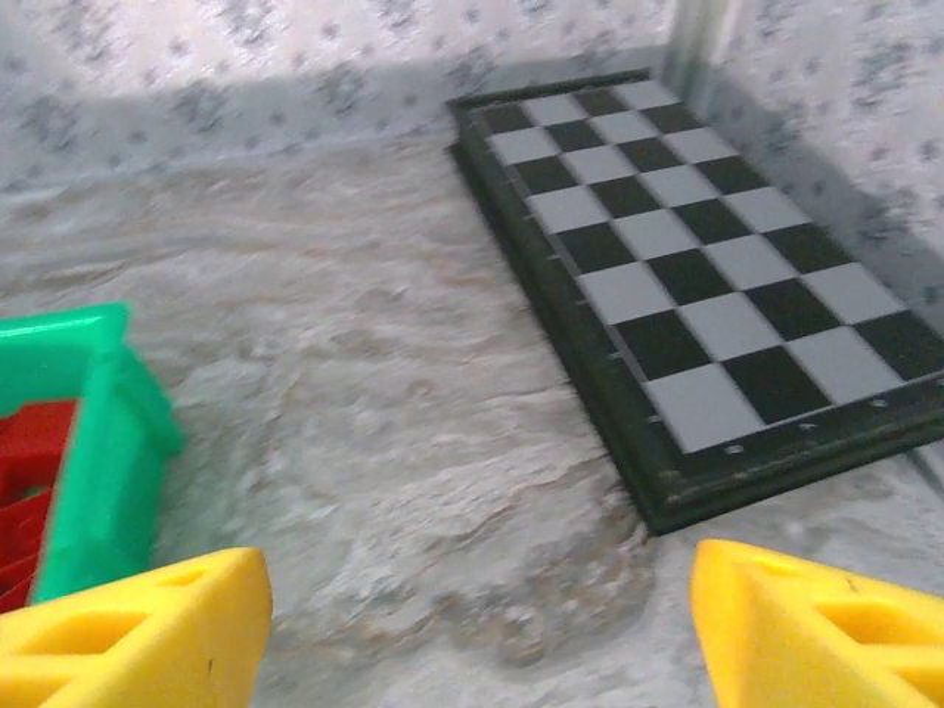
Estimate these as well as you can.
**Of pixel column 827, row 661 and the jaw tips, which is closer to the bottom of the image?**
Pixel column 827, row 661 is closer to the bottom edge than the jaw tips.

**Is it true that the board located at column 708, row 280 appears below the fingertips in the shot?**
No.

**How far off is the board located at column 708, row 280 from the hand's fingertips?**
About 27.9 centimetres from the board.

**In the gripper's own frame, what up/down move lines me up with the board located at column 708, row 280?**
The up/down offset of the board located at column 708, row 280 from the tool axis, in the gripper frame, is 2.9 centimetres down.

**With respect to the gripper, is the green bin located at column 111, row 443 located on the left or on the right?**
Left, that's it.

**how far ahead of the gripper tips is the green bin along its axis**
13.3 centimetres in the pointing direction.

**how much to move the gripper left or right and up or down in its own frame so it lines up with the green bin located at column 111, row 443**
The gripper should go 15.3 centimetres left and 6.5 centimetres down.

